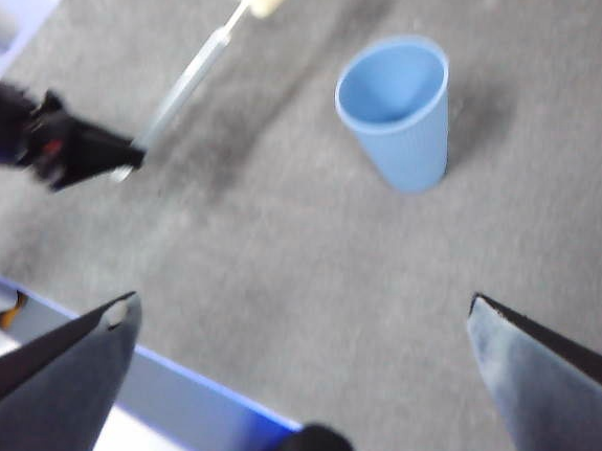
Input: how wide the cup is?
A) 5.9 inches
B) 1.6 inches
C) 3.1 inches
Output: C
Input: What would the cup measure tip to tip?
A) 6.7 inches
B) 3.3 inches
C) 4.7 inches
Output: C
